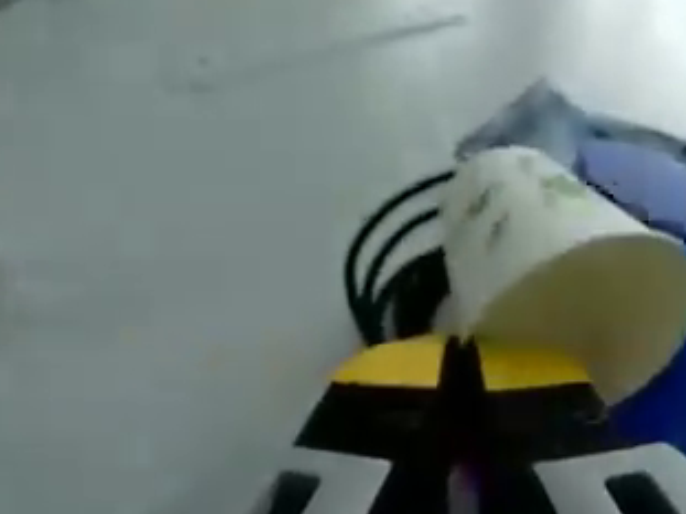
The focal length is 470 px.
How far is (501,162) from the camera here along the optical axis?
143 millimetres

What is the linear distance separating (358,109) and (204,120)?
0.356 feet

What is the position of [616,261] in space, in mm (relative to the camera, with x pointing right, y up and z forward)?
(60, -3, 92)

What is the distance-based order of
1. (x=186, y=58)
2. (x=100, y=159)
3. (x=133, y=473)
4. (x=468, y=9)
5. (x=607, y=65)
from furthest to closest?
(x=468, y=9) → (x=186, y=58) → (x=607, y=65) → (x=100, y=159) → (x=133, y=473)

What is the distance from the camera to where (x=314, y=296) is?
0.669 feet

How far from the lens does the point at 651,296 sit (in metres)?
0.10

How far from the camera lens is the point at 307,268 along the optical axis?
8.45 inches

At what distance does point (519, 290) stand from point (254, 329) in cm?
12.4

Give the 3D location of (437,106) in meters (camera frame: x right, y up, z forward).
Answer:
(0.064, 0.102, 0.302)

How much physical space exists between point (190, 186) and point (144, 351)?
0.11 metres

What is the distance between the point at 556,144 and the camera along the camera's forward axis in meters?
0.25

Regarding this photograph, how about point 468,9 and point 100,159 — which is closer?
point 100,159

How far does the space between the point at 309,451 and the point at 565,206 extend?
0.08 meters

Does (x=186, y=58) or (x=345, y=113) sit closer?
(x=345, y=113)

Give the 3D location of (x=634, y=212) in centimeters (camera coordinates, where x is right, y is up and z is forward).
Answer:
(14.1, 1.6, 19.8)

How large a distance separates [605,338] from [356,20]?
0.41 metres

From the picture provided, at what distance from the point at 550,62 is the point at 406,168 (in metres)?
0.20

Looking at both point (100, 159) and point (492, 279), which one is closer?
point (492, 279)

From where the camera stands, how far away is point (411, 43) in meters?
0.38

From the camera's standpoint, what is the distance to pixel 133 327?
19.6cm

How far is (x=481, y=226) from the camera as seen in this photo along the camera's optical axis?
0.12 meters

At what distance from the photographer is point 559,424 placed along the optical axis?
75 millimetres

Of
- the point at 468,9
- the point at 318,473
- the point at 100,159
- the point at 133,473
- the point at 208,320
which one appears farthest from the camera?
the point at 468,9
